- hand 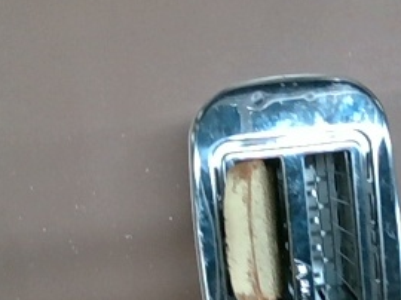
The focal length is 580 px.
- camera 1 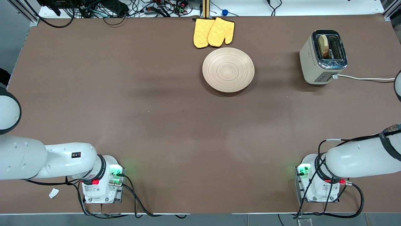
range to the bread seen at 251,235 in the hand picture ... 397 mm
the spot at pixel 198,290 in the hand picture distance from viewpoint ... 603 mm
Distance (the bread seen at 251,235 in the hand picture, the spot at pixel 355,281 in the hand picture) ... 117 mm
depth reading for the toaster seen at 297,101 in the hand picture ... 419 mm
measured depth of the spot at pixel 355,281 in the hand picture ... 453 mm
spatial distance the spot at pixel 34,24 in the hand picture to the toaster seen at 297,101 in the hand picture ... 321 mm
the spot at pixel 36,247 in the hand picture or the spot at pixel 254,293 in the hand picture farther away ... The spot at pixel 36,247 in the hand picture
